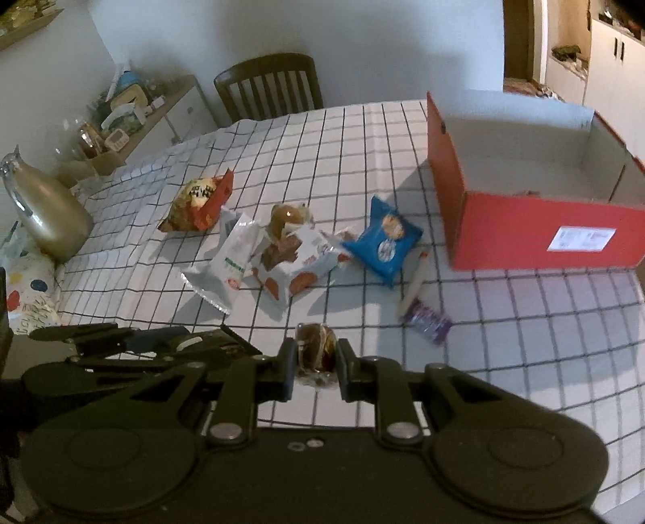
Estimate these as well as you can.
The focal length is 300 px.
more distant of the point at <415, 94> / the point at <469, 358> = point at <415, 94>
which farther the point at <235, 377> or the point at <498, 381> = point at <498, 381>
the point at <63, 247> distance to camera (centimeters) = 48.8
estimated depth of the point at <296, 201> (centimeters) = 40.4
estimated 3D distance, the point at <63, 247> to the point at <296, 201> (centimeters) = 53.7
